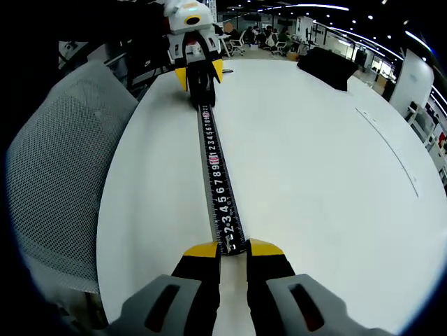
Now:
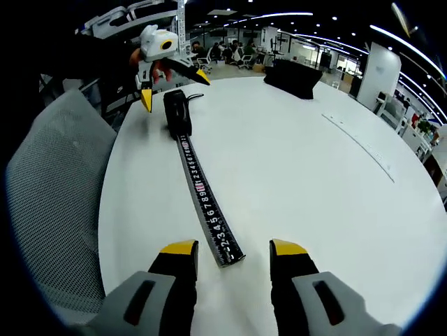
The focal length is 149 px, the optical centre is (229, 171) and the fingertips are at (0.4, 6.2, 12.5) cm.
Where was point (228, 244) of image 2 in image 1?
[232, 231]
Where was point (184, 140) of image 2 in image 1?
[205, 110]
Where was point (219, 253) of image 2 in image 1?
[220, 240]
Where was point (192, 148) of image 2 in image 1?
[213, 119]
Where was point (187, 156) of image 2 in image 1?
[206, 126]
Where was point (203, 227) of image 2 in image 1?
[208, 206]
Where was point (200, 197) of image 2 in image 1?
[212, 170]
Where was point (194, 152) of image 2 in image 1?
[214, 122]
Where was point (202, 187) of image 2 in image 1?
[216, 160]
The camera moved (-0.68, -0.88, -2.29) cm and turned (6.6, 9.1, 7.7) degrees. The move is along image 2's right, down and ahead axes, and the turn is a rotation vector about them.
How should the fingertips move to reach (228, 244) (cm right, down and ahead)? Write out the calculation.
Same point in image 1: (232, 231)
Lens distortion: too large to triangulate
Depth ≈ 13.8 cm
Right of the camera ≈ -0.1 cm
Down from the camera ≈ 7.4 cm
Offset = (right, down, depth) - fingertips = (-0.1, 7.4, 13.8) - (0.4, 6.2, 12.5) = (-0.5, 1.2, 1.3) cm
Between the fingers? maybe
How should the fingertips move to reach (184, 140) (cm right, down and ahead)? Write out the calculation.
Same point in image 1: (205, 110)
Lens distortion: too large to triangulate
Depth ≈ 26.1 cm
Right of the camera ≈ -8.3 cm
Down from the camera ≈ -5.8 cm
Offset = (right, down, depth) - fingertips = (-8.3, -5.8, 26.1) - (0.4, 6.2, 12.5) = (-8.7, -12.0, 13.6) cm
Between the fingers? no
